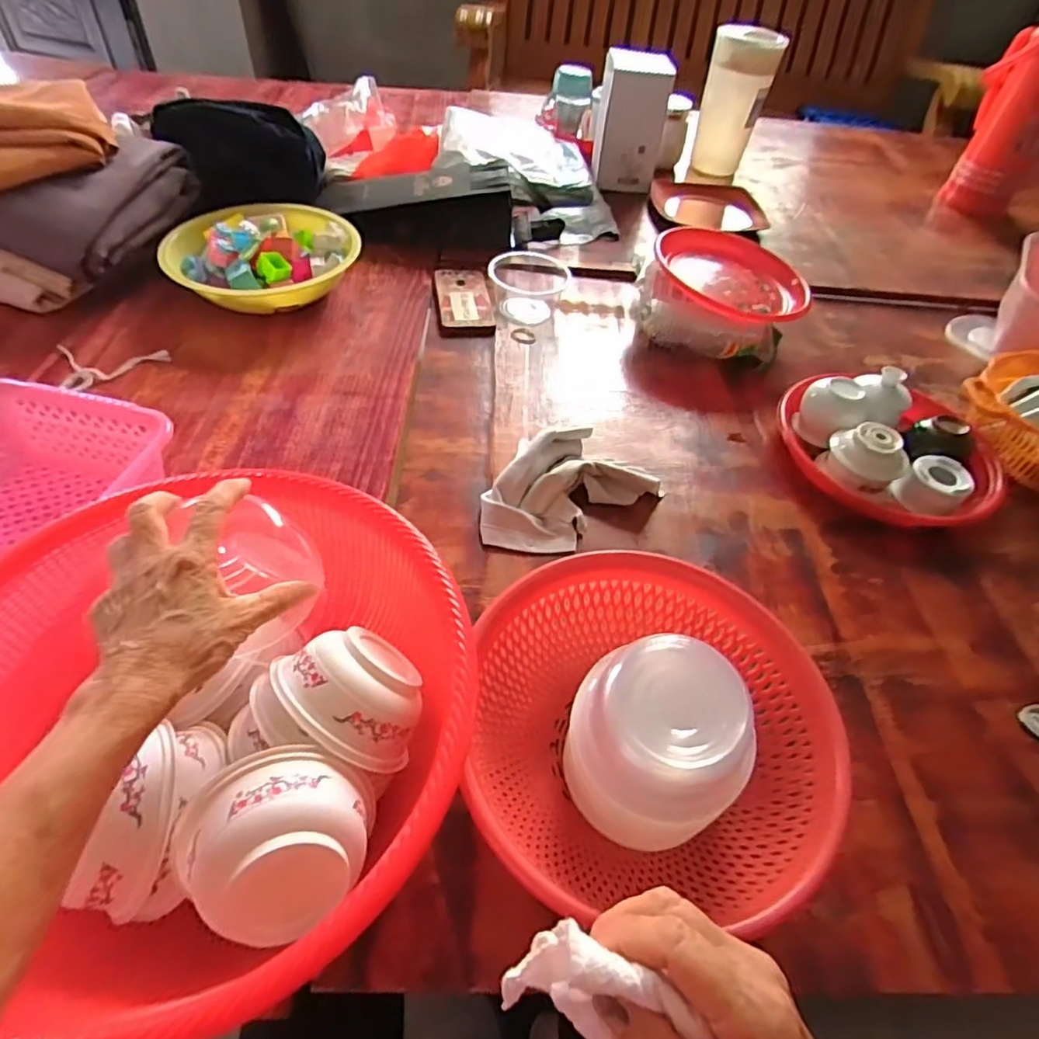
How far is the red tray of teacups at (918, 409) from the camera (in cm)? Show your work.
Opposite edges: (779, 433), (1004, 478)
Physical span across the view ≈ 27.1 cm
Apparent span = √((1004 − 779)² + (478 − 433)²) = 229 px
Focal length ≈ 600 px
Distance = focal length × physical span ÷ apparent span = 600 × 27.1 ÷ 229 = 71.0 cm
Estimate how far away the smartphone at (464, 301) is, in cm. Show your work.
Opposite edges: (464, 270), (464, 331)
Physical span across the view ≈ 9.0 cm
Apparent span = 331 − 270 = 61 px
Distance = focal length × physical span ÷ apparent span = 600 × 9.0 ÷ 61 = 88.5 cm
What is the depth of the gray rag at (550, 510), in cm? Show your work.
Opposite edges: (484, 546), (618, 463)
Physical span across the view ≈ 16.3 cm
Apparent span = √((618 − 484)² + (546 − 463)²) = 158 px
Distance = focal length × physical span ÷ apparent span = 600 × 16.3 ÷ 158 = 61.9 cm
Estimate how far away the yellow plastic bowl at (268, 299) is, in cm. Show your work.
Opposite edges: (156, 254), (361, 254)
Physical span across the view ≈ 28.4 cm
Apparent span = 361 − 156 = 205 px
Distance = focal length × physical span ÷ apparent span = 600 × 28.4 ÷ 205 = 83.1 cm
